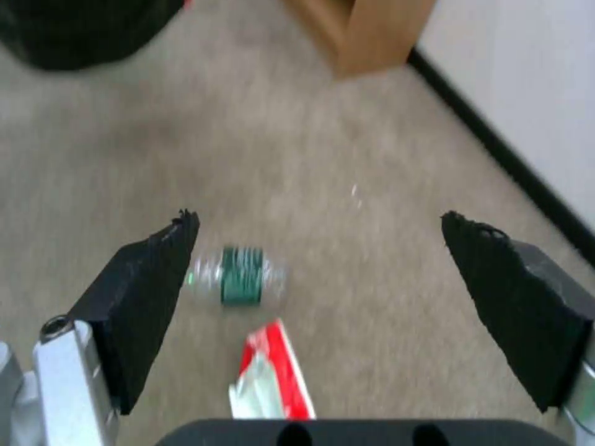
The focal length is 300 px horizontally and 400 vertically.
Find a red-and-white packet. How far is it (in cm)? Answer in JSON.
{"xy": [269, 389], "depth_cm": 37.4}
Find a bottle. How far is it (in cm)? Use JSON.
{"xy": [236, 276], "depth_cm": 40.6}
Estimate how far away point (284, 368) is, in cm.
39.1
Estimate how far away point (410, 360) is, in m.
0.482
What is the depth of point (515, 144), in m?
0.799
